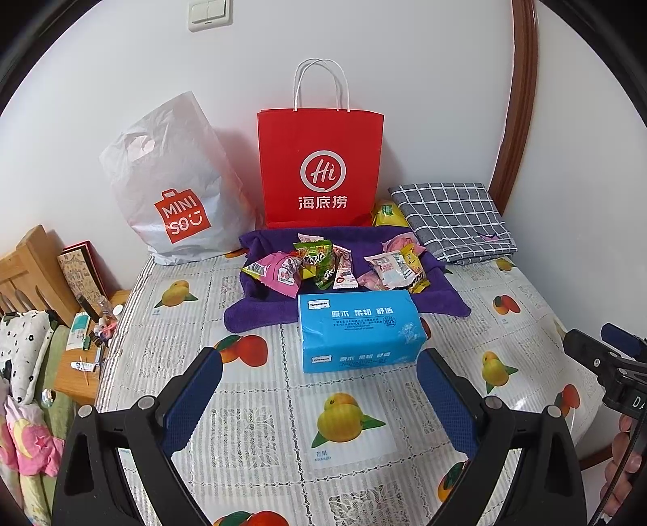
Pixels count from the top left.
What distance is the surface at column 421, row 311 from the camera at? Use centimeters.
37.7 cm
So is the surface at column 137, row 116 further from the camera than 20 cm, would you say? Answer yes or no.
Yes
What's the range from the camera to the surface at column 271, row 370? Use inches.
11.9 in
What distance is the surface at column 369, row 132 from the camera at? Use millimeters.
383 mm
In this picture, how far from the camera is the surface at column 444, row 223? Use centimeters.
52.2 cm
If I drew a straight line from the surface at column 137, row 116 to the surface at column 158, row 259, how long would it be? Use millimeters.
330 mm
